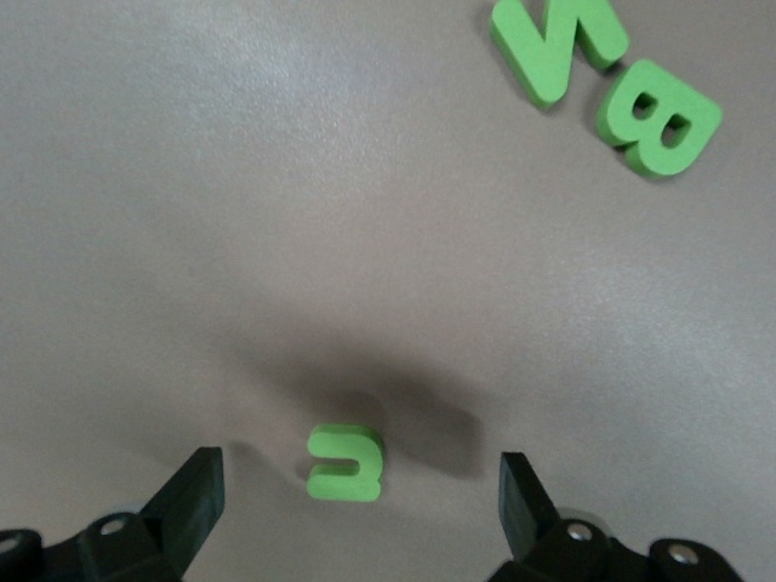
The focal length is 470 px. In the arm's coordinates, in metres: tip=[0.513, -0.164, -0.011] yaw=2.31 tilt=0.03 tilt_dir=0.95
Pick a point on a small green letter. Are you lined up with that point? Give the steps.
Small green letter: pixel (369, 463)
Going straight down, the gripper lands at: (362, 473)
Error right in the picture ≈ 0.003 m
Error up in the picture ≈ 0.011 m
Picture right, in the arm's axes = (cos(yaw), sin(yaw)) = (cos(2.31), sin(2.31)) = (-0.674, 0.739)
Picture up, in the arm's axes = (-sin(yaw), cos(yaw)) = (-0.739, -0.674)
Move = error right × picture right + error up × picture up = 0.003 × (-0.674, 0.739) + 0.011 × (-0.739, -0.674) = (-0.010, -0.005) m
New position = tip + move = (0.513, -0.164) + (-0.010, -0.005) = (0.503, -0.169) m
Length of the move = √((-0.010)² + (-0.005)²) = 0.011 m
Lined up (within 0.02 m)? 0.011 < 0.02, so yes
